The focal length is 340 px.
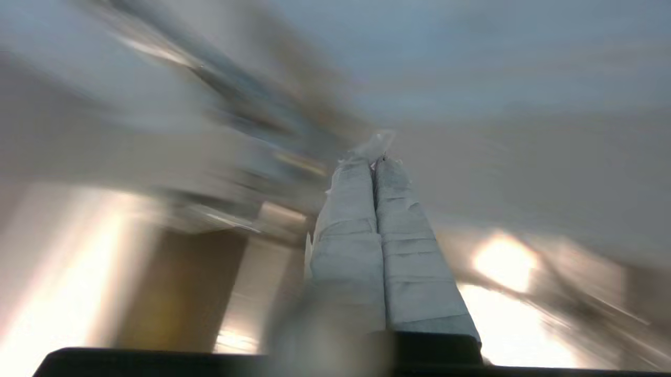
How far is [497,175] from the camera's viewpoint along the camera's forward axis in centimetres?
23.6
